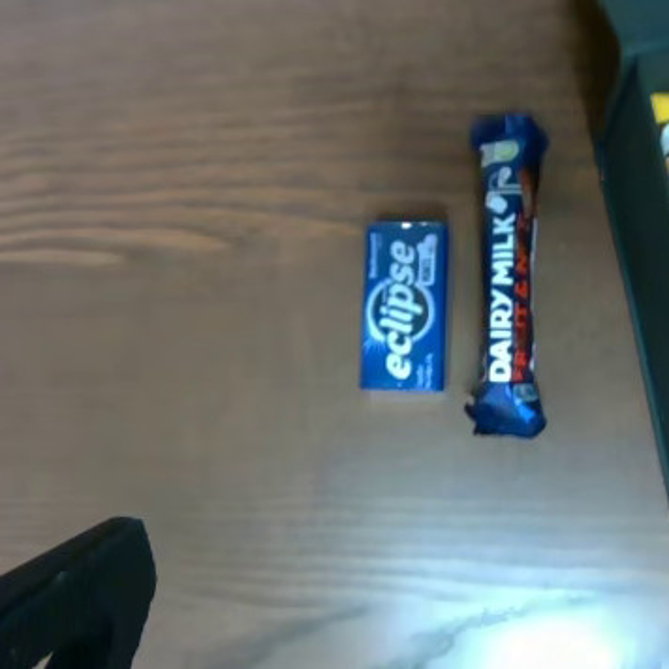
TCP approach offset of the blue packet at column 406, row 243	199 mm
